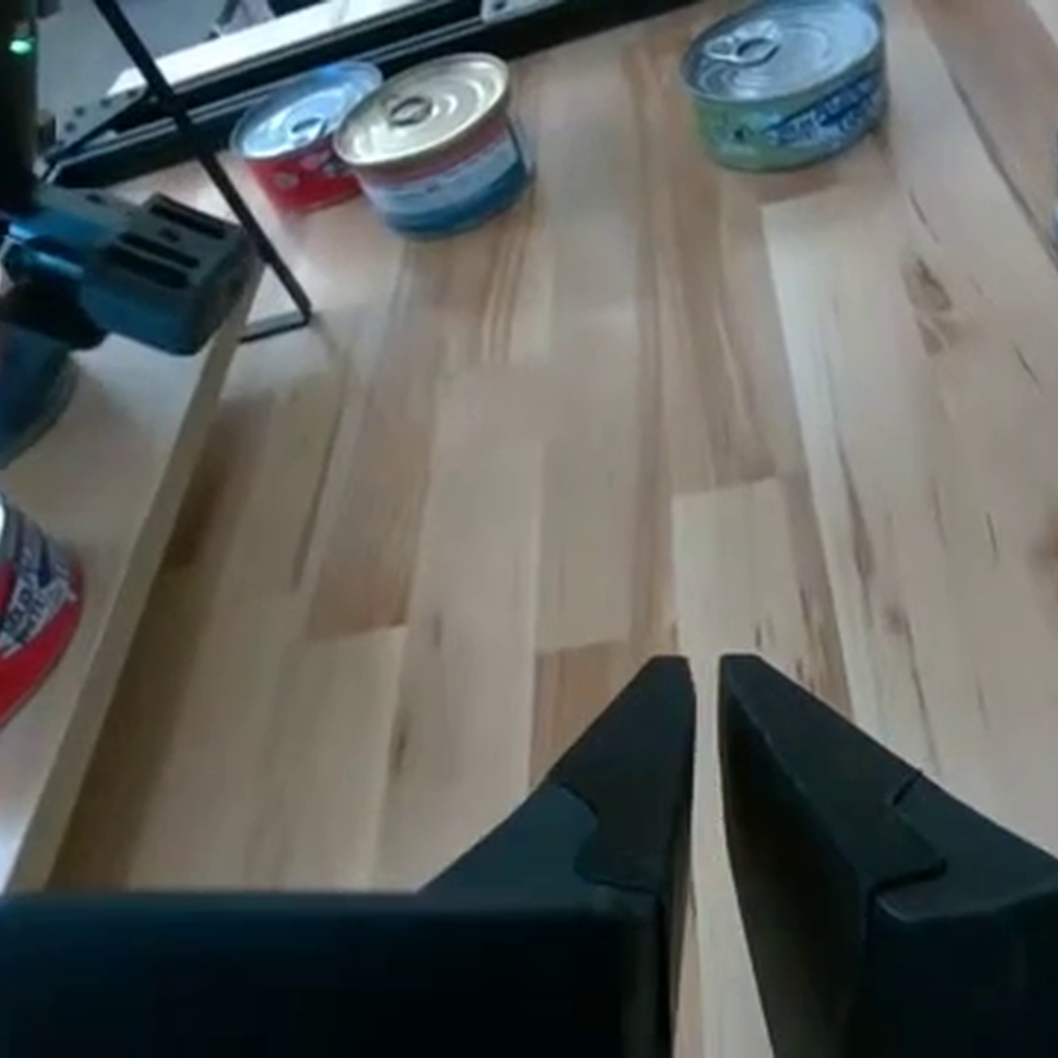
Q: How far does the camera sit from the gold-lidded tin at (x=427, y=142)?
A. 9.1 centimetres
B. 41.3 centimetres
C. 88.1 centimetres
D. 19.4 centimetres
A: B.
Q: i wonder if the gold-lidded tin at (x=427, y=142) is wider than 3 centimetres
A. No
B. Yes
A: B.
